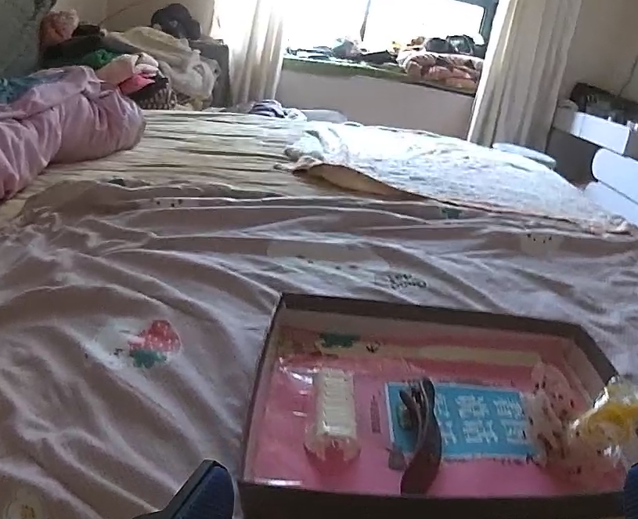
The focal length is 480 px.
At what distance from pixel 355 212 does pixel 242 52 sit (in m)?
2.236

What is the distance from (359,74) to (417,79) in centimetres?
35.0

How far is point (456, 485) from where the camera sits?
282 mm

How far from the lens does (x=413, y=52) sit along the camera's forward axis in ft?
9.298

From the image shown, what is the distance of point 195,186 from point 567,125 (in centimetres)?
251.5

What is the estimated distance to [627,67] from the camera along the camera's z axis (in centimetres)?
251.7

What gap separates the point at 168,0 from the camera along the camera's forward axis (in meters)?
2.559

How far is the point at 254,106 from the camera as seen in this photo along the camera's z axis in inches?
96.31

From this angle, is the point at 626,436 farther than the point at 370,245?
No

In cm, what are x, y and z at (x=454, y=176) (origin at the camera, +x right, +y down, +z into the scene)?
(32.4, -20.9, 114.5)

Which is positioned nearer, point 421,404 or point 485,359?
point 421,404

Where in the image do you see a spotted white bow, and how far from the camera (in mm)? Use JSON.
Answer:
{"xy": [555, 423], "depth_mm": 299}

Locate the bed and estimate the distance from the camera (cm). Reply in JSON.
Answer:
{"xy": [34, 400], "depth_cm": 31.8}

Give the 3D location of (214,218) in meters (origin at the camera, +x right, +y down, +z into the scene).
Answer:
(-0.151, -0.061, 0.681)

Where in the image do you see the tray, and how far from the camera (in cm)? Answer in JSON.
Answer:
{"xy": [347, 509], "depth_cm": 23.8}

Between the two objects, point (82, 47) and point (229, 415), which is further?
point (82, 47)

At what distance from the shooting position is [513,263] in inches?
25.49

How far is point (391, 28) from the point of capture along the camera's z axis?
3047 mm

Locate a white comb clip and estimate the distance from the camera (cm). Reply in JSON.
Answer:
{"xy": [336, 407], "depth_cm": 29.9}

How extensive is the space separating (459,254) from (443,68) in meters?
2.453

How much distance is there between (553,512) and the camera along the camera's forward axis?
23.7cm
